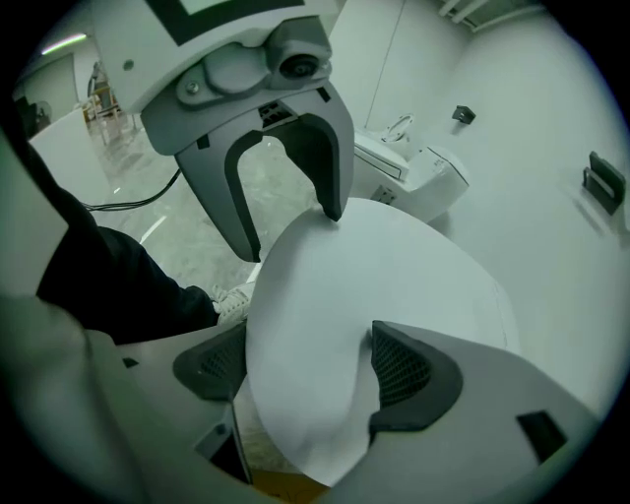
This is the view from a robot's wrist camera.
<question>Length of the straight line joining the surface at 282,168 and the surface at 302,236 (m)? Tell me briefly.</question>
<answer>Somewhere around 1.075 m.</answer>
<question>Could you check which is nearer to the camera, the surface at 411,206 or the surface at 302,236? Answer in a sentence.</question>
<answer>That would be the surface at 302,236.</answer>
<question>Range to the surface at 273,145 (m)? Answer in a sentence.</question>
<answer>The depth is 1.175 m.</answer>
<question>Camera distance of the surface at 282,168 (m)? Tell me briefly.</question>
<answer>Estimated at 1.006 m.</answer>
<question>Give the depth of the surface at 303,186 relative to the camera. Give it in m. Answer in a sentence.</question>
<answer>The depth is 0.969 m.</answer>
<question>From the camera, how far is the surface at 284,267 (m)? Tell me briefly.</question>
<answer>Roughly 0.118 m.</answer>
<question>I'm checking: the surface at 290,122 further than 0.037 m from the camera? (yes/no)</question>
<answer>yes</answer>
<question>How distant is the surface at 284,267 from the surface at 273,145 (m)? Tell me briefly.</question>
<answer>Around 1.483 m, point to point.</answer>
